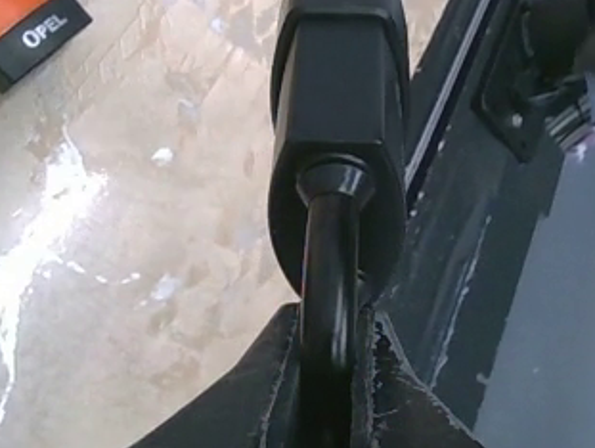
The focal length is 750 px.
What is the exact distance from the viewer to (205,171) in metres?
0.361

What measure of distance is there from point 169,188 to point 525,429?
0.303 meters

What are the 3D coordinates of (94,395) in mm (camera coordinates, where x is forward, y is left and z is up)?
(314, 81, -69)

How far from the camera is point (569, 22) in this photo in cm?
52.0

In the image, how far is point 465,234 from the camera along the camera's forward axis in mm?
481

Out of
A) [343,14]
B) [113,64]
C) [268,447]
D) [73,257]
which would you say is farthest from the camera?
[113,64]

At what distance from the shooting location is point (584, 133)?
593mm

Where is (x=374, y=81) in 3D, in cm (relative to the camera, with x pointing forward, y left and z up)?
(12.6, -1.3, 2.4)

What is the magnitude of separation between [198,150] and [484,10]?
11.38 inches

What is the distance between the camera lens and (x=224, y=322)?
0.359m

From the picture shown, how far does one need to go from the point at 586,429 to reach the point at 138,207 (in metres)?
0.393

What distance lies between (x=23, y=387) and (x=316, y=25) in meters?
0.217

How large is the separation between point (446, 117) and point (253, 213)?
0.586ft

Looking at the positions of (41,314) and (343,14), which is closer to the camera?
(343,14)

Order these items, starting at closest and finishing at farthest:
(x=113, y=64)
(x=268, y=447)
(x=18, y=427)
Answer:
(x=268, y=447) → (x=18, y=427) → (x=113, y=64)

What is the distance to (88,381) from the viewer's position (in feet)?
1.029

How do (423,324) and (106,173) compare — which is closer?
(106,173)

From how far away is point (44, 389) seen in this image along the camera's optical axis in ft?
0.990

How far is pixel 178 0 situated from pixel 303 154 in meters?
0.264

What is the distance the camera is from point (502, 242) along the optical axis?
1.657ft

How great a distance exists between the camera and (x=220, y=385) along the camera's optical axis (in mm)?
101

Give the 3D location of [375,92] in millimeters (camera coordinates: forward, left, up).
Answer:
(124, -13, 22)

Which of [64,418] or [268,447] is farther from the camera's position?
[64,418]
